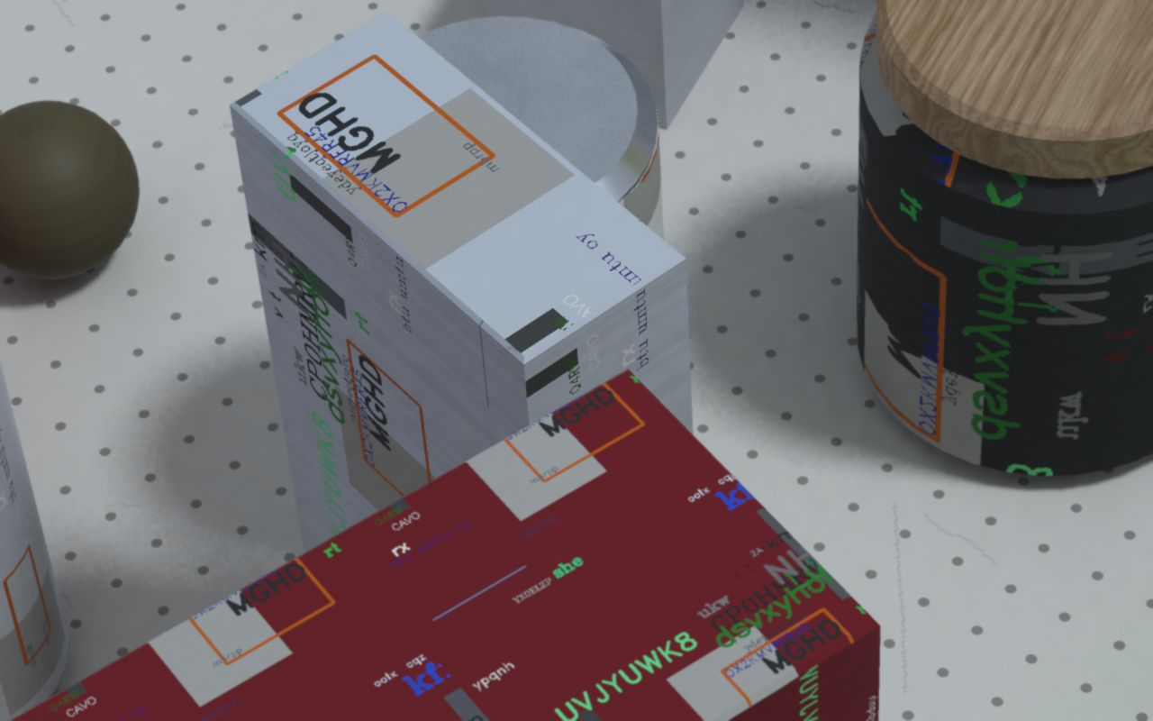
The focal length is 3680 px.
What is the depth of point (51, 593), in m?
0.796
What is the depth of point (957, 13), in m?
0.780
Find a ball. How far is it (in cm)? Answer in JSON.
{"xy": [62, 189], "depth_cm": 86.5}
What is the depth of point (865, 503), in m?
0.837
